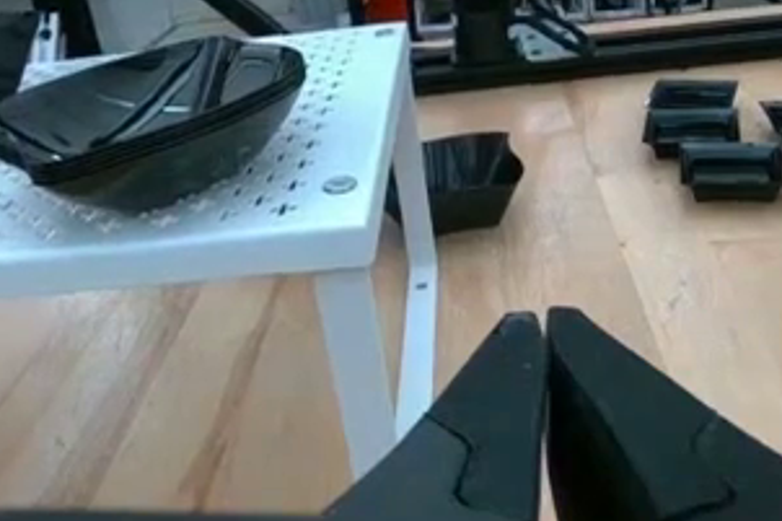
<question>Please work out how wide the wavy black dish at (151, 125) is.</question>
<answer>Around 7.7cm</answer>
